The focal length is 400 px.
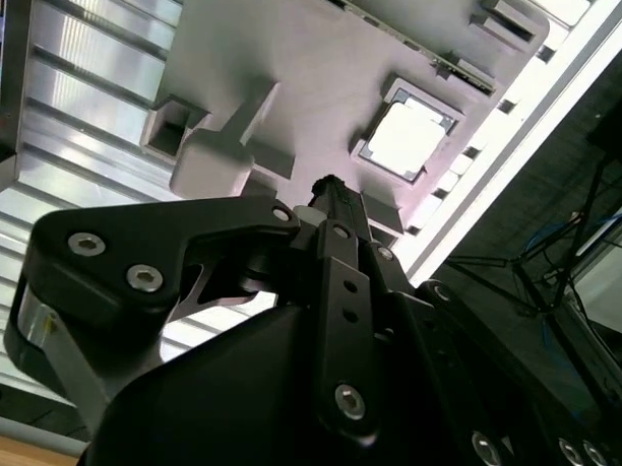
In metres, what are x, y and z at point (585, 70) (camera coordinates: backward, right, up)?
(-0.272, 0.188, 0.111)

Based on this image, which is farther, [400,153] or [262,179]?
[262,179]

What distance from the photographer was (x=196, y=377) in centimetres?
6.5

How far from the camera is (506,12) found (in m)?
0.229

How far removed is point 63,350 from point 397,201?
283 millimetres

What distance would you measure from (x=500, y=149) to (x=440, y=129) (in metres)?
0.062

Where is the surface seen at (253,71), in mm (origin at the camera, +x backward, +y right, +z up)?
(-277, -40, 112)

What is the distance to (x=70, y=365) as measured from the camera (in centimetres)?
7.2

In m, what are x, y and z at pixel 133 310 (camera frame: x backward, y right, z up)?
(-0.070, -0.031, -0.013)

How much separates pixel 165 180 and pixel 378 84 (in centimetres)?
18.6

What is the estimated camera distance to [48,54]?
0.932ft

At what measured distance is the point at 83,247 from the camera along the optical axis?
7.5cm

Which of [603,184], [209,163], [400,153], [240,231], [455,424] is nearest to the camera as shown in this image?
[455,424]

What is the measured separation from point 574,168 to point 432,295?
1.321 metres

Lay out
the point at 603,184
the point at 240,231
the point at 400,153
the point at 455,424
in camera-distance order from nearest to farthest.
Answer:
1. the point at 455,424
2. the point at 240,231
3. the point at 400,153
4. the point at 603,184

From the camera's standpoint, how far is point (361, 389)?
0.227 feet

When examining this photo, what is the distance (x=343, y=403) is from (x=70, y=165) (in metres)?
0.343

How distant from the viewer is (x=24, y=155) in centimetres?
32.5

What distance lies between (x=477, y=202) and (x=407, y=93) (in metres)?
0.116

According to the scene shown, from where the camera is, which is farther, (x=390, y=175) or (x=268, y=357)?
(x=390, y=175)

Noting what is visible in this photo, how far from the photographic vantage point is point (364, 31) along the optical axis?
0.261 m

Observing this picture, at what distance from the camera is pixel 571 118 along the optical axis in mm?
1106

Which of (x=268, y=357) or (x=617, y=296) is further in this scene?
(x=617, y=296)
